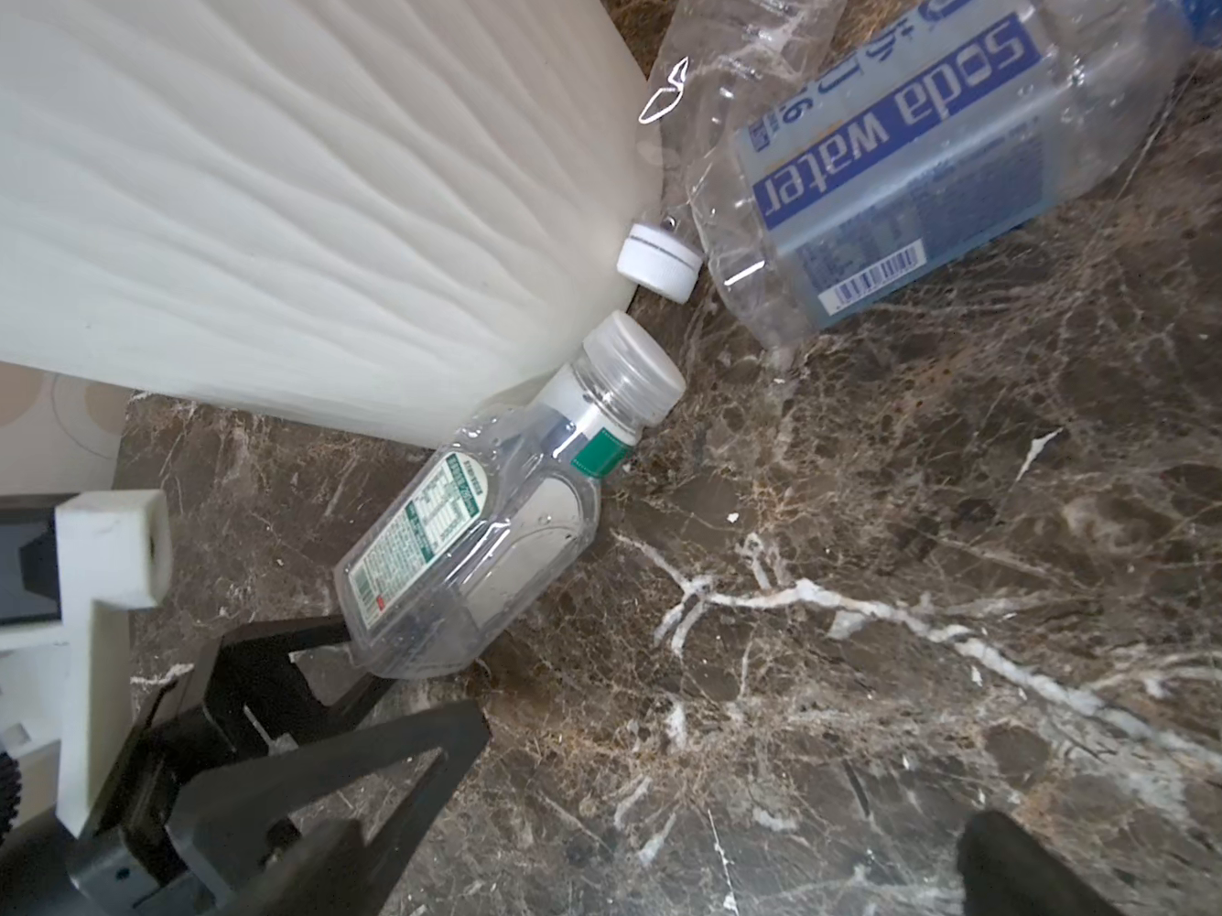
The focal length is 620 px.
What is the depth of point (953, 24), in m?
0.163
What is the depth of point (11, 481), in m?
0.532
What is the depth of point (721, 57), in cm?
21.7
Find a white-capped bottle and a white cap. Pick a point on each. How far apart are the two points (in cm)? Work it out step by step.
White-capped bottle: pixel (491, 523), depth ≈ 21.7 cm
White cap: pixel (655, 261), depth ≈ 23.7 cm
Gap across the image ≈ 11.0 cm
Depth gap = 23.7 - 21.7 = 2.0 cm
Straight-line distance = sqrt(gap across the image^2 + depth gap^2) = sqrt(11.0^2 + 2.0^2) = 11.2 cm
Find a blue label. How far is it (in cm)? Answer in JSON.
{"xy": [997, 55], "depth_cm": 15.7}
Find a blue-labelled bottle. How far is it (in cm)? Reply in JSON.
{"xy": [978, 116], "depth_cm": 15.8}
